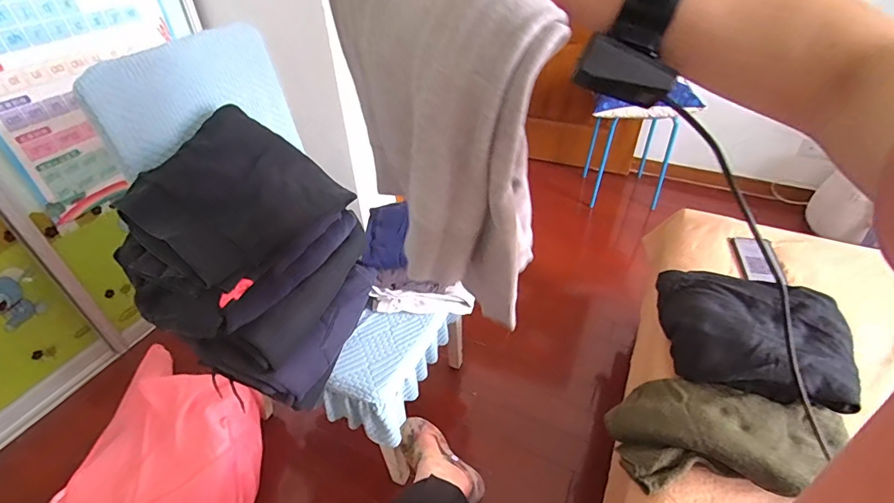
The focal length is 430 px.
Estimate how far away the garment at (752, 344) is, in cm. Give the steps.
Endpoints: (659, 321), (854, 352)
Real span: about 35.0 cm
Apparent span = sqrt((854 - 659)^2 + (352 - 321)^2) = 197 px
Depth = focal length * real span / apparent span = 430 * 35.0 / 197 = 76.4 cm
